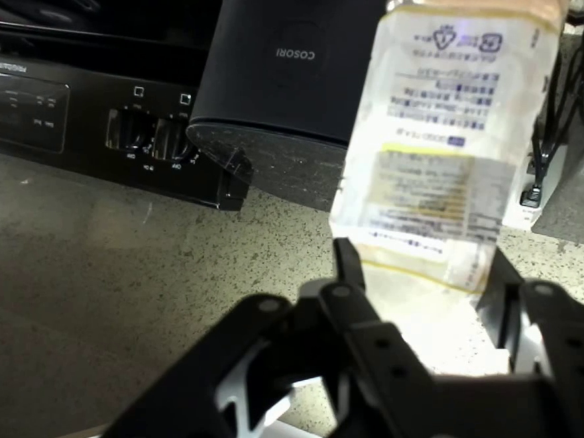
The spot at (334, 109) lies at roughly 37.8 centimeters from the camera.
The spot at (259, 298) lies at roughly 12.0 centimeters from the camera.
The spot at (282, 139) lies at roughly 39.7 centimeters from the camera.
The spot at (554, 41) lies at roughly 14.7 centimeters from the camera.
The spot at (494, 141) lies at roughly 15.0 centimeters from the camera.
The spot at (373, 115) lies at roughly 16.6 centimeters from the camera.
